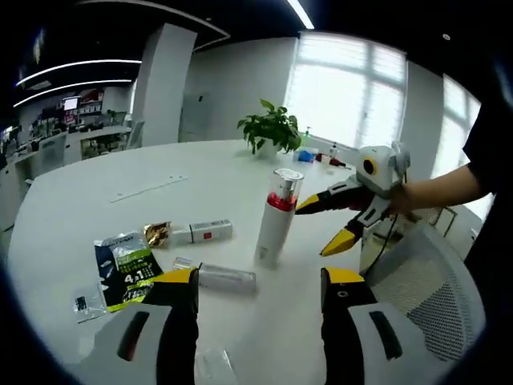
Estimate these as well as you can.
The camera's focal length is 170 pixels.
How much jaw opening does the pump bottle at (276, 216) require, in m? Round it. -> 0.04
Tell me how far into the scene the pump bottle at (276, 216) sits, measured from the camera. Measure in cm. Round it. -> 24
